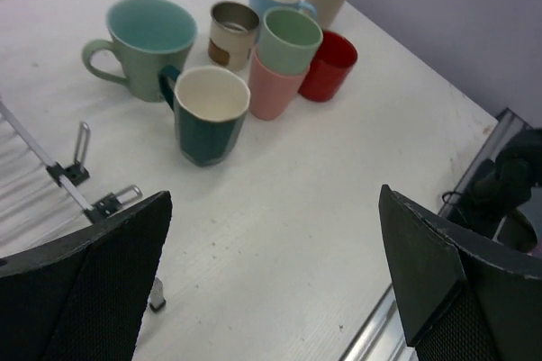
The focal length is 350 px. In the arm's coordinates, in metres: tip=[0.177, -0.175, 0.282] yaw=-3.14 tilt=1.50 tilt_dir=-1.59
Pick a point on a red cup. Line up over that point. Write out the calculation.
Red cup: at (330, 70)
Going straight down, the gripper lands at: (207, 336)
Offset right in the picture ≈ 0.124 m
Offset up in the picture ≈ 0.353 m
Picture right, in the arm's axes = (cos(yaw), sin(yaw)) = (cos(-3.14), sin(-3.14)) = (-1.000, -0.002)
Picture up, in the arm's axes = (-sin(yaw), cos(yaw)) = (0.002, -1.000)
Move = offset right · picture right + offset up · picture up = 0.124 · (-1.000, -0.002) + 0.353 · (0.002, -1.000) = (-0.123, -0.353) m
Goal = tip + move = (0.177, -0.175) + (-0.123, -0.353) = (0.054, -0.528) m
Length of the move = √((-0.123)² + (-0.353)²) = 0.374 m
Lined up before moving (within 0.02 m)? 0.374 ≥ 0.02, so no
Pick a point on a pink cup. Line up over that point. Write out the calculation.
Pink cup: at (273, 89)
Going straight down, the gripper lands at: (207, 336)
Offset right in the picture ≈ 0.037 m
Offset up in the picture ≈ 0.289 m
Picture right, in the arm's axes = (cos(yaw), sin(yaw)) = (cos(-3.14), sin(-3.14)) = (-1.000, -0.002)
Picture up, in the arm's axes = (-sin(yaw), cos(yaw)) = (0.002, -1.000)
Move = offset right · picture right + offset up · picture up = 0.037 · (-1.000, -0.002) + 0.289 · (0.002, -1.000) = (-0.036, -0.289) m
Goal = tip + move = (0.177, -0.175) + (-0.036, -0.289) = (0.141, -0.464) m
Length of the move = √((-0.036)² + (-0.289)²) = 0.291 m
Lined up before moving (within 0.02 m)? 0.291 ≥ 0.02, so no
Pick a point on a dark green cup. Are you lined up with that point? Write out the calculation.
Dark green cup: at (209, 97)
Going straight down, the gripper lands at: (207, 336)
Offset right in the picture ≈ -0.042 m
Offset up in the picture ≈ 0.244 m
Picture right, in the arm's axes = (cos(yaw), sin(yaw)) = (cos(-3.14), sin(-3.14)) = (-1.000, -0.002)
Picture up, in the arm's axes = (-sin(yaw), cos(yaw)) = (0.002, -1.000)
Move = offset right · picture right + offset up · picture up = -0.042 · (-1.000, -0.002) + 0.244 · (0.002, -1.000) = (0.042, -0.244) m
Goal = tip + move = (0.177, -0.175) + (0.042, -0.244) = (0.219, -0.419) m
Length of the move = √(0.042² + (-0.244)²) = 0.248 m
Lined up (within 0.02 m)? 0.248 ≥ 0.02, so no
